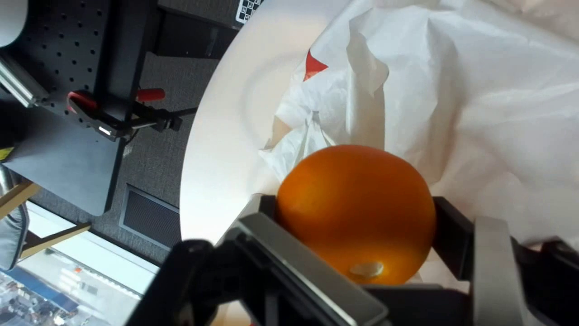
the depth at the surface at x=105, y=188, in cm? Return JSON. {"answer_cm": 52.8}
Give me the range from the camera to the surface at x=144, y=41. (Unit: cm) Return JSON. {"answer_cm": 44.3}
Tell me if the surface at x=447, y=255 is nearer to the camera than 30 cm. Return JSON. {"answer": true}
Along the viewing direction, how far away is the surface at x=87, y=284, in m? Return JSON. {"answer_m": 1.794}
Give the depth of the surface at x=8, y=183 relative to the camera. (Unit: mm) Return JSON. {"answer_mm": 1084}
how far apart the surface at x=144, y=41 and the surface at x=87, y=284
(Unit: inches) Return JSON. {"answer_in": 71.5}
